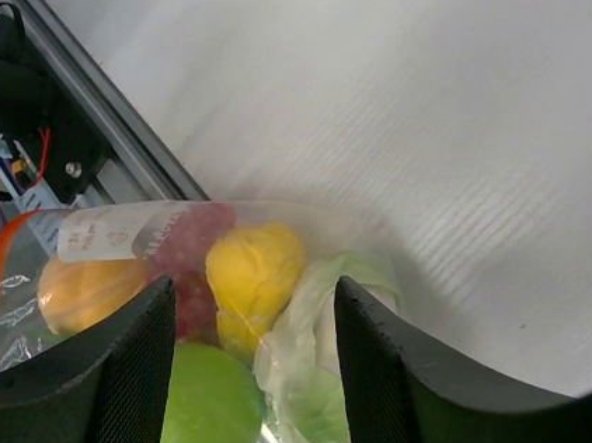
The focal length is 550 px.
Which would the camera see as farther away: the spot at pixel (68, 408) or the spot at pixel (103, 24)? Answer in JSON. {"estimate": "spot at pixel (103, 24)"}
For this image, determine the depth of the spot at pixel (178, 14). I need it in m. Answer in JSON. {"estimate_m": 0.41}
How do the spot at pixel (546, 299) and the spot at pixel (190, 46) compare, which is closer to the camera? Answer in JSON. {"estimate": "spot at pixel (546, 299)"}
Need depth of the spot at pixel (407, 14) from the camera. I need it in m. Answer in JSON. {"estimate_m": 0.34}
